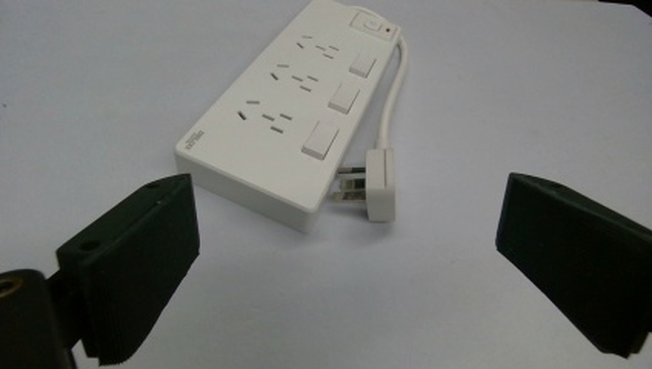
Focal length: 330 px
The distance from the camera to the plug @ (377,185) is 17.9 centimeters.
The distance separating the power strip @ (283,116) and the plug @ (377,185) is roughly 7.5 centimeters.
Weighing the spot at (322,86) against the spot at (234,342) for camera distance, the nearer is the spot at (234,342).
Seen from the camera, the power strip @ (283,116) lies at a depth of 20.8 centimeters.
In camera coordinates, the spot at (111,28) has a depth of 26.0 centimeters.
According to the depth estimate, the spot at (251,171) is 18.1 centimeters from the camera.
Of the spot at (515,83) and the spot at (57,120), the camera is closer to the spot at (57,120).
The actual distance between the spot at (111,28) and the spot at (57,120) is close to 10.0 centimeters.
